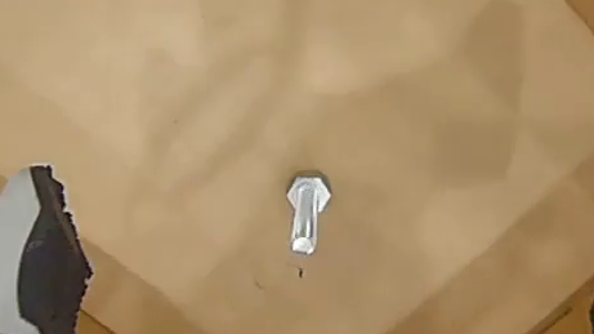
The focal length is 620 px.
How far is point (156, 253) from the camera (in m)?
0.224
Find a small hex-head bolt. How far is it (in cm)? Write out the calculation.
Position in the image: (306, 214)
Edge pixels: (307, 175), (313, 253)
Span in the image = √((313 - 307)² + (253 - 175)²) = 78 px
Real span ≈ 2.8 cm
Distance from the camera = focal length · real span / span in the image = 620 · 2.8 / 78 = 22.3 cm
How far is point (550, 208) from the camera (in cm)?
22.5
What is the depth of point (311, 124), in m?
0.212
